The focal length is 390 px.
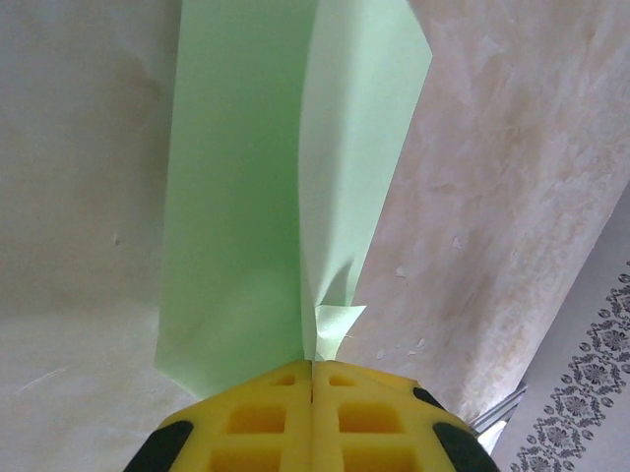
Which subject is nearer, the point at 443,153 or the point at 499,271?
the point at 443,153

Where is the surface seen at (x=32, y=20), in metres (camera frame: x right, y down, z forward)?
(-0.049, -0.039, 0.068)

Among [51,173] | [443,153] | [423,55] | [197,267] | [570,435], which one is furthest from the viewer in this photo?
[570,435]

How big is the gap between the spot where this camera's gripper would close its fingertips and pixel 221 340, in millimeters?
31

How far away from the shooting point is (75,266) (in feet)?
0.30

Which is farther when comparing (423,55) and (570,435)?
(570,435)

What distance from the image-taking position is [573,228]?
409mm

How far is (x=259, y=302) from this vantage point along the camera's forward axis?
0.360 ft

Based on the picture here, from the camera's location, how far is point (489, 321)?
13.38 inches

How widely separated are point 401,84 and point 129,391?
0.441 ft

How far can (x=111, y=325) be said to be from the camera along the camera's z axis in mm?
103

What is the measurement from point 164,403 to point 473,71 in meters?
0.18

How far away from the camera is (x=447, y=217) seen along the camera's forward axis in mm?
206

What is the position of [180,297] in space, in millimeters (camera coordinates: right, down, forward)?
(-36, 16, 108)

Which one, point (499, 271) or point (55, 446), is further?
point (499, 271)

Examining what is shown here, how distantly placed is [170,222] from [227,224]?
0.01m

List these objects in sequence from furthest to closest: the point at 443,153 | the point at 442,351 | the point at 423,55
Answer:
the point at 442,351, the point at 443,153, the point at 423,55

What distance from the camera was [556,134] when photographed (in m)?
0.27

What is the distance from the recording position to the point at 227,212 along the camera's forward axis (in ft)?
0.34

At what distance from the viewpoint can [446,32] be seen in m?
0.14

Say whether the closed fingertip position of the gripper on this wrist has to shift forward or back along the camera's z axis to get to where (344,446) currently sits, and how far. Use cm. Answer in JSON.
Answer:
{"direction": "back", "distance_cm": 3.6}

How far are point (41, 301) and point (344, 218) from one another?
0.10 meters

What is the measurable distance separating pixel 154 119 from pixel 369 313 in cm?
13.8

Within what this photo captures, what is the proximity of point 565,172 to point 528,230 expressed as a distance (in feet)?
0.19

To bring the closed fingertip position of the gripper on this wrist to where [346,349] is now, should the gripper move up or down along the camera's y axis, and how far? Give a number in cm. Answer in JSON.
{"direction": "down", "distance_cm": 2.0}

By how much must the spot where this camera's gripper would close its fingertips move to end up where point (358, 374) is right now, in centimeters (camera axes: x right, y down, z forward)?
(1.0, -0.6, -1.1)

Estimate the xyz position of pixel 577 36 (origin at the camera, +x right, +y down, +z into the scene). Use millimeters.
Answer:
(156, -118, 223)
